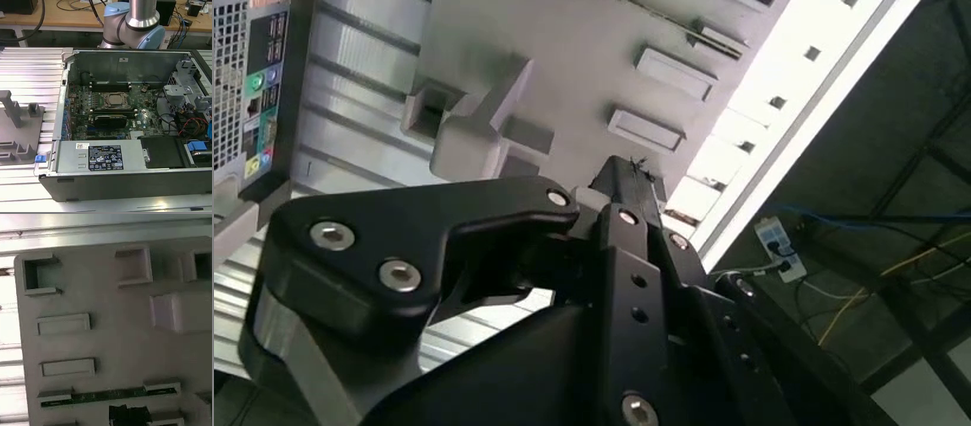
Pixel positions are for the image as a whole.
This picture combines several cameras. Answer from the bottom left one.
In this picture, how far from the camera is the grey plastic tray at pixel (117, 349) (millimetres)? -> Around 360mm.
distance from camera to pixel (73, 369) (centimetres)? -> It's roughly 35.1cm from the lens.
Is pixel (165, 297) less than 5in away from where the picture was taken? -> No
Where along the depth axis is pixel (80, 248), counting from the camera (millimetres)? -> Around 356mm.
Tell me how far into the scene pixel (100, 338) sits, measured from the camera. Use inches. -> Pixel (100, 338) sits about 14.1in away.
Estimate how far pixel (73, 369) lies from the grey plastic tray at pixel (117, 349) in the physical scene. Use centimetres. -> Just about 5.1cm.
